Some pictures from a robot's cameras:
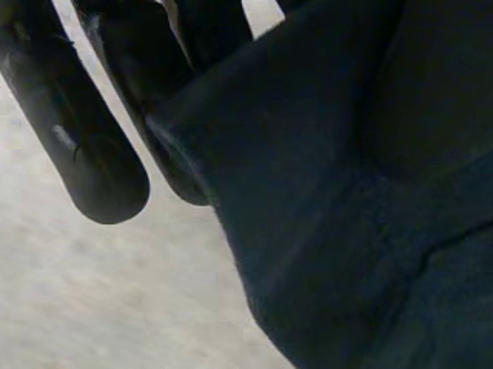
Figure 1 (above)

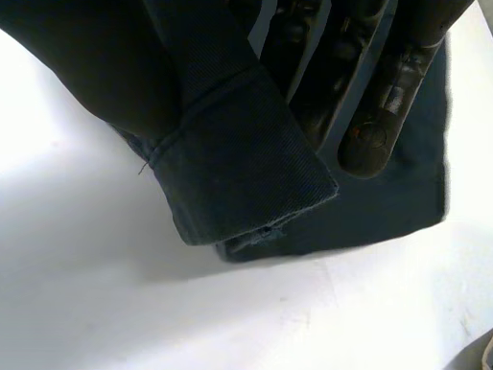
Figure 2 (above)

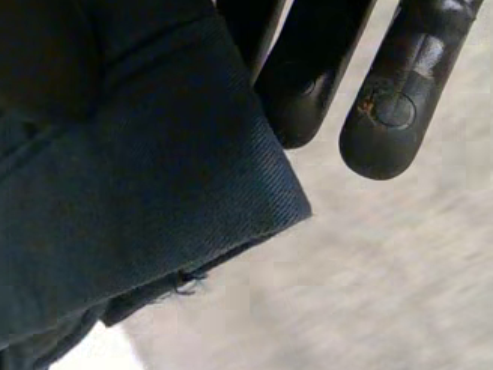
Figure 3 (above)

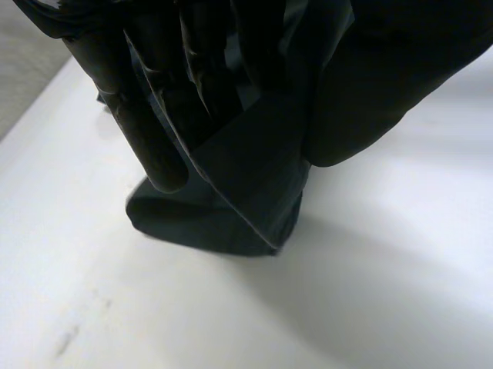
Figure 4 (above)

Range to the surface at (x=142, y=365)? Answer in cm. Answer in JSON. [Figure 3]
{"result_cm": 67.1}

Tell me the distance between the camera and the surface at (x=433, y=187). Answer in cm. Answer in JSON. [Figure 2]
{"result_cm": 41.8}

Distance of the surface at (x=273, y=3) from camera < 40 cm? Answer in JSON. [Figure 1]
{"result": false}

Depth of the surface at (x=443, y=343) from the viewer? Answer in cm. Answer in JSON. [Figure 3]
{"result_cm": 60.4}

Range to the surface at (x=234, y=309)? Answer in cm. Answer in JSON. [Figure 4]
{"result_cm": 22.6}

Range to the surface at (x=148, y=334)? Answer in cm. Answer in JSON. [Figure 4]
{"result_cm": 23.7}

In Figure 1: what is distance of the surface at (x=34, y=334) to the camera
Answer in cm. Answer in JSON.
{"result_cm": 62.2}

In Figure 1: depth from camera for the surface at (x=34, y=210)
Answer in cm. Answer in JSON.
{"result_cm": 65.6}

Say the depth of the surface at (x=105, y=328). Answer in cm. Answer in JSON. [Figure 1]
{"result_cm": 62.9}

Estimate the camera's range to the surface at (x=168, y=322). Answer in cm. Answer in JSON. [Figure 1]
{"result_cm": 63.5}

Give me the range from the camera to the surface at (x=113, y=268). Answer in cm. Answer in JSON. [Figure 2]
{"result_cm": 22.4}

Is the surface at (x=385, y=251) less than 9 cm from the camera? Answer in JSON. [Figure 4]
{"result": false}

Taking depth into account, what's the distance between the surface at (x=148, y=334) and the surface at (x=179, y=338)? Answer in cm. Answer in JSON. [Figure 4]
{"result_cm": 2.7}

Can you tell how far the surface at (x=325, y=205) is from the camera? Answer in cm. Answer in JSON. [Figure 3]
{"result_cm": 62.4}

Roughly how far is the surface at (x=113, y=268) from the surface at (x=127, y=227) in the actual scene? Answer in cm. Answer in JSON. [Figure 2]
{"result_cm": 2.6}

